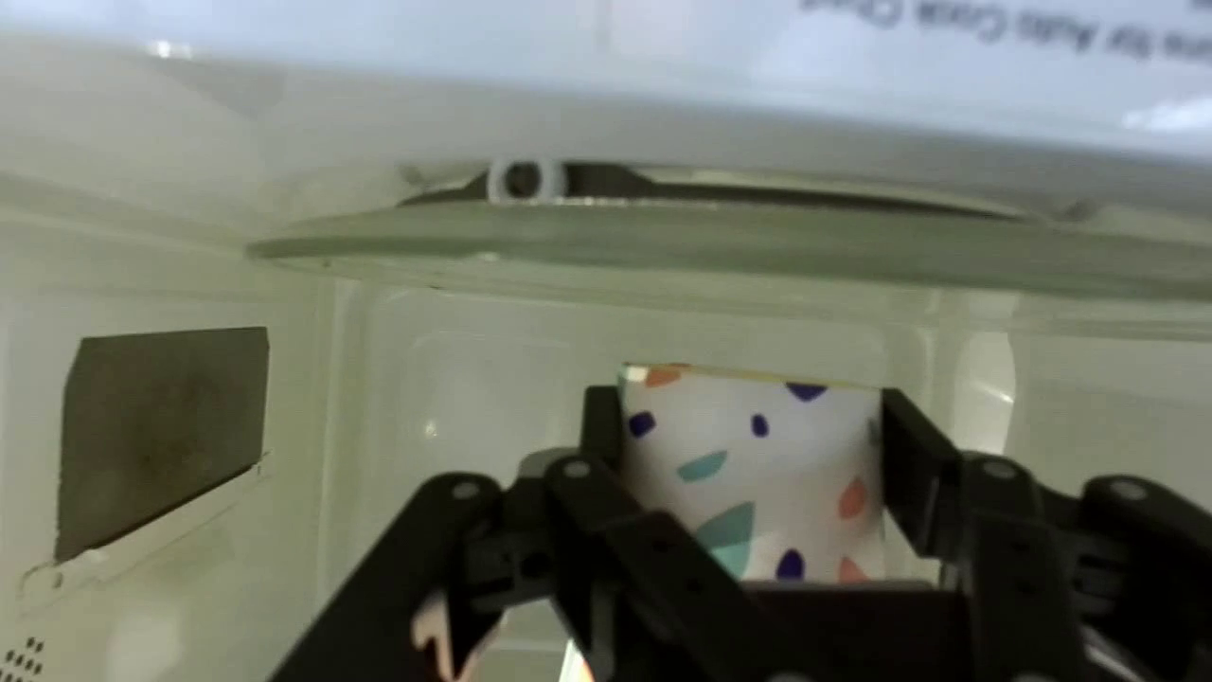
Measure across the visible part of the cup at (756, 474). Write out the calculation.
True size ≈ 5.3 cm
Edge pixels: (623, 470), (882, 478)
Size in the image = √((882 − 623)² + (478 − 470)²) = 259 px
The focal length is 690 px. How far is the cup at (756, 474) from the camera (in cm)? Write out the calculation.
Depth = focal length × true size / size in the image = 690 × 5.3 / 259 = 14.1 cm
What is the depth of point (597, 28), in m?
0.063
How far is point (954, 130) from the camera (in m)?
0.067
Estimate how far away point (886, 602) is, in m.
0.092
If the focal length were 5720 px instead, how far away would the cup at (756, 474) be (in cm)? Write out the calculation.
Depth = focal length × true size / size in the image = 5720 × 5.3 / 259 = 117.1 cm
